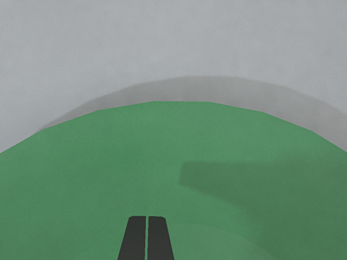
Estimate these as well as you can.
Seen from the camera, the spot at (233, 101) lies at a depth of 15.6 centimeters.
Seen from the camera, the spot at (14, 254) lies at a depth of 13.6 centimeters.
Seen from the camera, the spot at (123, 101) lies at a depth of 15.0 centimeters.
Seen from the camera, the spot at (72, 212) lies at a depth of 13.9 centimeters.
